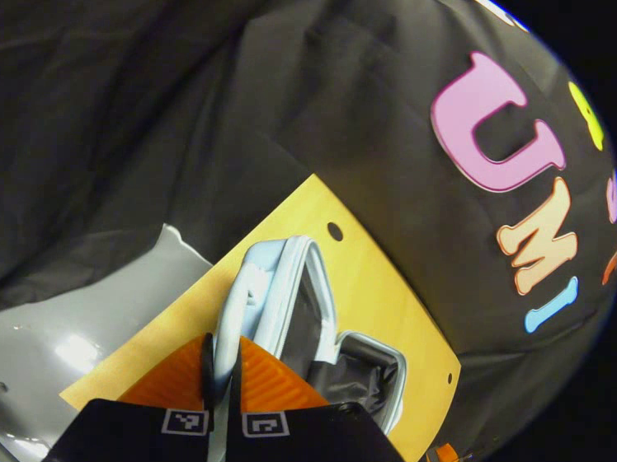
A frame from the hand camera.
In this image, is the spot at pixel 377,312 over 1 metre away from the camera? No
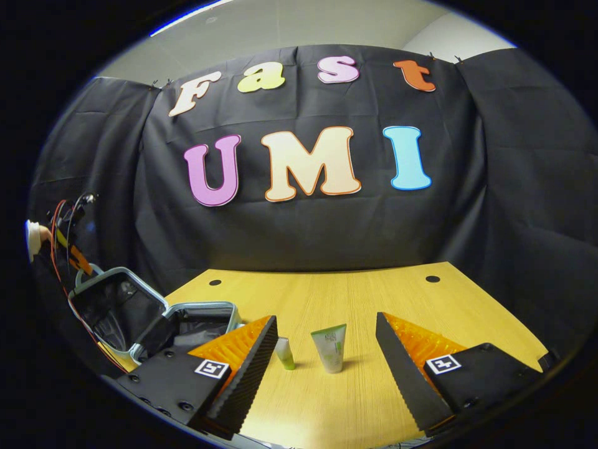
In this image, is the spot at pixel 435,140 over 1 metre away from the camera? No
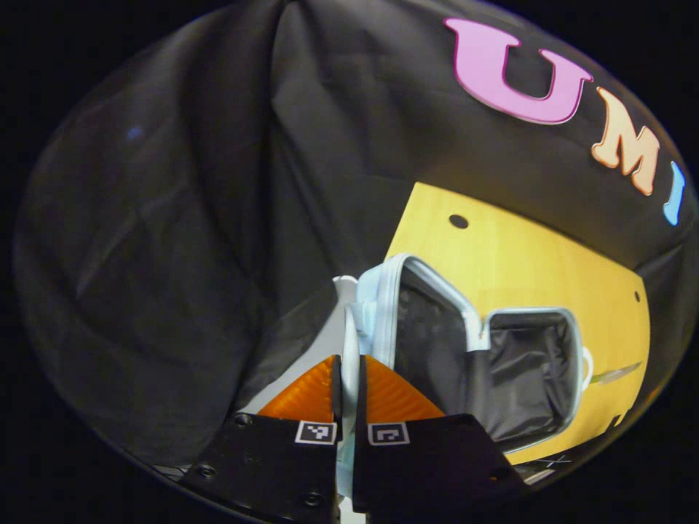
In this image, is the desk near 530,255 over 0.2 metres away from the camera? Yes
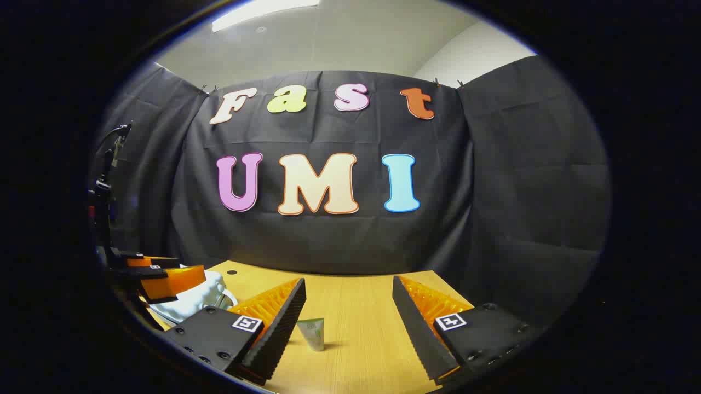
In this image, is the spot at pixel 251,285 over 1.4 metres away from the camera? No
